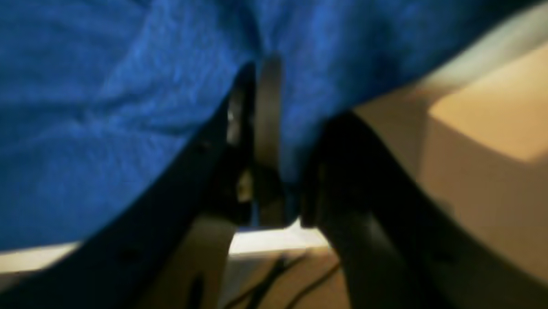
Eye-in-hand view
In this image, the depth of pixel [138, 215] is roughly sixty-eight millimetres.
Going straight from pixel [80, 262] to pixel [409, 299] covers fifty millimetres.
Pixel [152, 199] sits seventy-one millimetres from the camera.
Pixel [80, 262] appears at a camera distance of fifty-eight millimetres.
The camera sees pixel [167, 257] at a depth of fifty-nine millimetres.
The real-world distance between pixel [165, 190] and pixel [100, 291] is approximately twenty-four millimetres.
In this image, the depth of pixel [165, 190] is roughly seventy-four millimetres.
